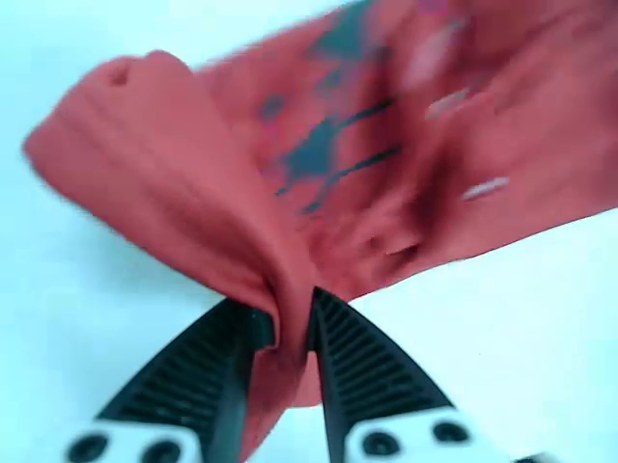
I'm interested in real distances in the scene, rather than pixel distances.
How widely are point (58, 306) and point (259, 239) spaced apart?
173 millimetres

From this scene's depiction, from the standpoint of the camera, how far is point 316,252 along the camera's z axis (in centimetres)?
20.6

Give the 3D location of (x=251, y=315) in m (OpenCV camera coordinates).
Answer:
(-0.015, 0.022, 0.115)

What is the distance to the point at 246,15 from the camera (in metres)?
0.18

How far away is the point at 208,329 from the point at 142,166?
0.04 meters

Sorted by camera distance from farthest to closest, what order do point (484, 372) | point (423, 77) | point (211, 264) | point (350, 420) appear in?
point (484, 372), point (423, 77), point (211, 264), point (350, 420)

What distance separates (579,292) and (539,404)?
72 mm

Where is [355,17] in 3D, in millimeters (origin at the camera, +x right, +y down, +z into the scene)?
(20, -90, 184)

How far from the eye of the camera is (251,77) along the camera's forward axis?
187 millimetres

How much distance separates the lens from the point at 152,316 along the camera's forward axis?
0.23 metres

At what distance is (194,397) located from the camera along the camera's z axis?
8.6 cm

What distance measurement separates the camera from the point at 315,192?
0.20 metres

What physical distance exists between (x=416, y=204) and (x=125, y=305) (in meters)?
0.16

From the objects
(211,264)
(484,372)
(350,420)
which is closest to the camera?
(350,420)

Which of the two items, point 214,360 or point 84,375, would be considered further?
point 84,375

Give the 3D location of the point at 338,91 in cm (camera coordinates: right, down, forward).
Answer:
(1.3, -6.1, 19.0)

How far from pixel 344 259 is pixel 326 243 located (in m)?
0.01

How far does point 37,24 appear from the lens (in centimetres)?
18.1

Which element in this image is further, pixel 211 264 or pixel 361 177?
pixel 361 177

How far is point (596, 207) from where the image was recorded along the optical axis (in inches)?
7.90

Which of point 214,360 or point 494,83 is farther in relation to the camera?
point 494,83

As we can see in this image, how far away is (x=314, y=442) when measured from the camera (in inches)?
10.29

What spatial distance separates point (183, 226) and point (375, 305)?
0.455 ft
